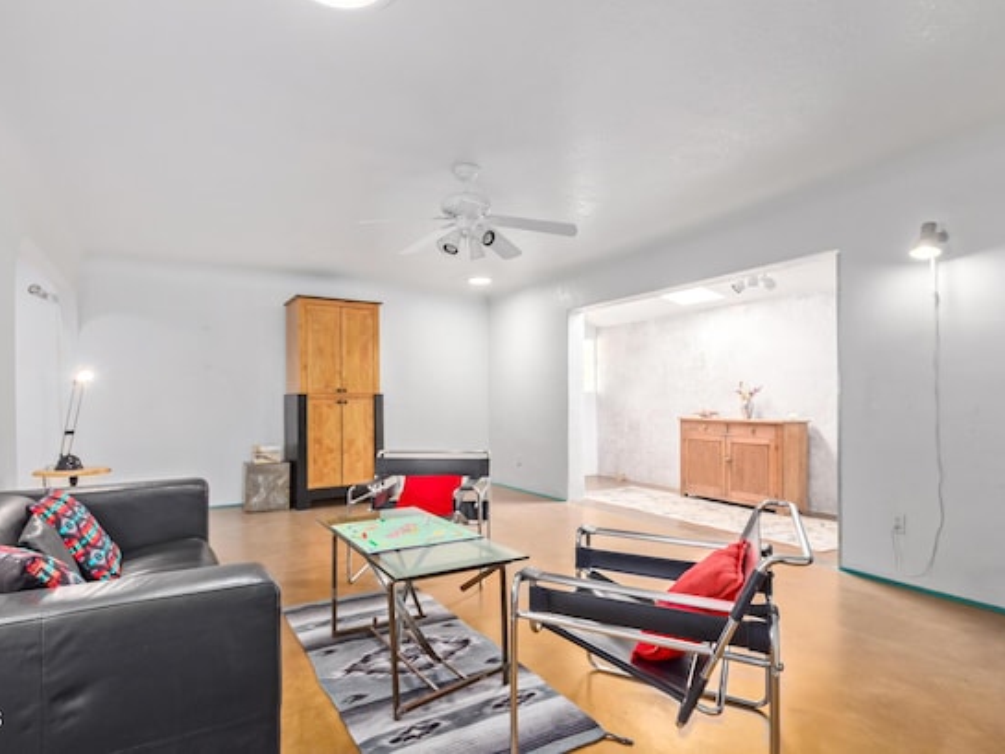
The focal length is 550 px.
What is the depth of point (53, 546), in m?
2.016
